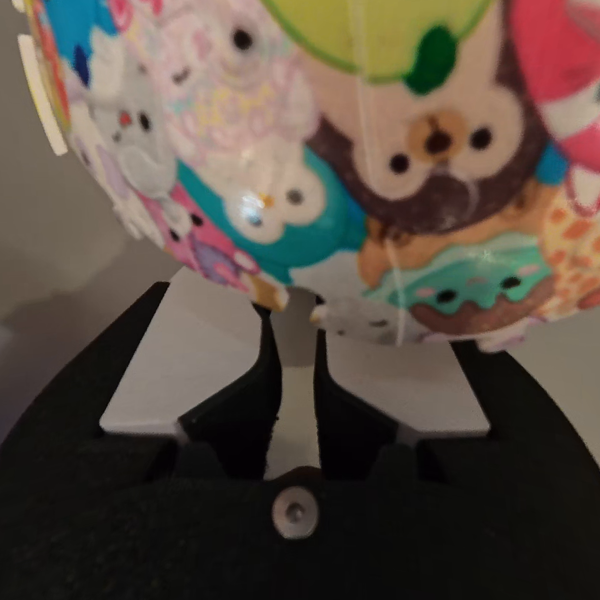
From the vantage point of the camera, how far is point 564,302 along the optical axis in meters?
0.040

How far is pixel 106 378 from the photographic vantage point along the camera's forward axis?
0.238 feet

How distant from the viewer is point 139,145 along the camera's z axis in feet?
0.120

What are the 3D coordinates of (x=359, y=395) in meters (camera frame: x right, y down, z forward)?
(0.011, 0.016, 0.071)

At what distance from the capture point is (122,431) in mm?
66

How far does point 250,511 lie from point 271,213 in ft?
0.130

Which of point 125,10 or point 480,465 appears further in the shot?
point 480,465

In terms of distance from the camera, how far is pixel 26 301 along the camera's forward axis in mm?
206

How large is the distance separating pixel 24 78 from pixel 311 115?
0.183 metres

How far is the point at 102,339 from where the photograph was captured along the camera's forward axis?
3.14 inches

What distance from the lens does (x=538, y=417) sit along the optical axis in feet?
0.225

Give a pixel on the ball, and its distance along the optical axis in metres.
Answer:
(362, 40), 0.024 metres

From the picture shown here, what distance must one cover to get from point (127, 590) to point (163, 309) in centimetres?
5.0

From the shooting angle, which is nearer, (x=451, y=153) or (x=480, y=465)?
(x=451, y=153)

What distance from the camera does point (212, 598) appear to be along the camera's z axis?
0.047m

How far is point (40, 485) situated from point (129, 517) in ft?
0.056

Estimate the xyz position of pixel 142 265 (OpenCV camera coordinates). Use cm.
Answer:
(-7.8, -1.9, 18.8)
